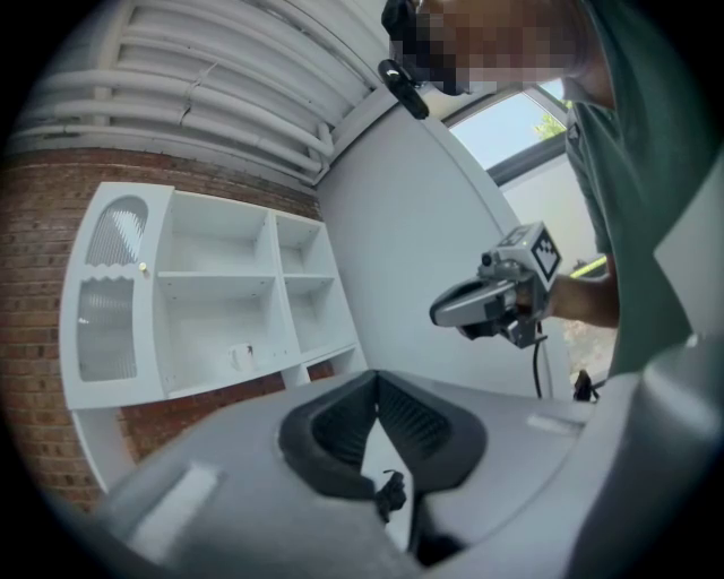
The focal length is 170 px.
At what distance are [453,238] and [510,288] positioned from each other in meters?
0.709

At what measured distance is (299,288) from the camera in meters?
0.777

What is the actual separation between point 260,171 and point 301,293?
985mm

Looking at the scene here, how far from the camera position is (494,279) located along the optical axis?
0.188 metres

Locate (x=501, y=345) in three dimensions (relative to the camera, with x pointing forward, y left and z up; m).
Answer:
(0.641, -0.606, -0.260)

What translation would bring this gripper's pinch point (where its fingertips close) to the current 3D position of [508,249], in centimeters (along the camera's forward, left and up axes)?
(6.4, -16.5, 10.2)

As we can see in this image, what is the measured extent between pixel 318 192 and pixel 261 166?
0.534m

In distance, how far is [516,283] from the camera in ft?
0.509

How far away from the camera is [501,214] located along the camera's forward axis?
24.37 inches

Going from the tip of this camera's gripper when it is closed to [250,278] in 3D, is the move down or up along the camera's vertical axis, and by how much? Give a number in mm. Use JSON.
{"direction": "up", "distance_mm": 86}

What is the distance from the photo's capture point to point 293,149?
96.8 cm

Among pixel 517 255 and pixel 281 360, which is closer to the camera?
pixel 517 255

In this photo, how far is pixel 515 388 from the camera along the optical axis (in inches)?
23.10

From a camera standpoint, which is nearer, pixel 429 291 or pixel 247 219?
pixel 247 219

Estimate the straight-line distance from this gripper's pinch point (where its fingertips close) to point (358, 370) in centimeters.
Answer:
69.7

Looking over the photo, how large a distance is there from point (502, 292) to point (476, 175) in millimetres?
849

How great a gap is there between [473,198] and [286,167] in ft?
3.888

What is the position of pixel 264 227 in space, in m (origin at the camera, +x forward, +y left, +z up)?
(0.663, 0.461, 0.269)

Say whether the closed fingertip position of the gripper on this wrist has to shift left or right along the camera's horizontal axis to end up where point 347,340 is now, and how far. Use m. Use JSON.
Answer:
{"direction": "left", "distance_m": 0.097}

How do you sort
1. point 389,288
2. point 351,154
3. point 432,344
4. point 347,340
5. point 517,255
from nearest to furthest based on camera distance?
1. point 517,255
2. point 347,340
3. point 432,344
4. point 389,288
5. point 351,154

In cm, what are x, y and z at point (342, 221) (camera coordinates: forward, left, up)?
(120.9, 19.4, 50.2)

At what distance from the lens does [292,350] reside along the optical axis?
52.4 cm

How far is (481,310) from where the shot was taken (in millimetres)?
162

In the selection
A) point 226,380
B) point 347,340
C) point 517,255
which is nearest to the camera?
point 517,255

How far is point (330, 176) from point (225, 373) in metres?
1.523

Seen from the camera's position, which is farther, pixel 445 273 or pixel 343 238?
pixel 343 238

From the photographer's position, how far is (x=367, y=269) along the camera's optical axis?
108.3cm
